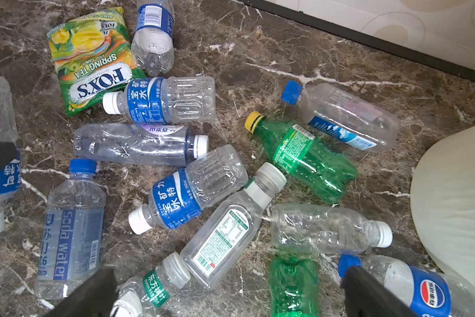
Question: Discarding the one that sits lower in the picture, which of the plastic bottle at (186, 192) or the blue-labelled bottle at (355, 122) is kept?
A. the blue-labelled bottle B. the plastic bottle
Answer: A.

Question: Trading the positions of the green bottle at (294, 149) and the plastic bottle at (186, 192), which of them, the plastic bottle at (186, 192) or the green bottle at (294, 149), moves to the right?
A. the plastic bottle B. the green bottle
Answer: A.

Question: From the viewpoint of someone standing in front of the camera but facing toward the lens, on which side, right or left, does the plastic bottle at (186, 192) sit relative to the green bottle at (294, 149)?
A. right B. left
Answer: A.

Question: Which side border of the image, left or right, has less space between it and the blue-labelled bottle at (355, 122)?
A. left B. right
Answer: B.

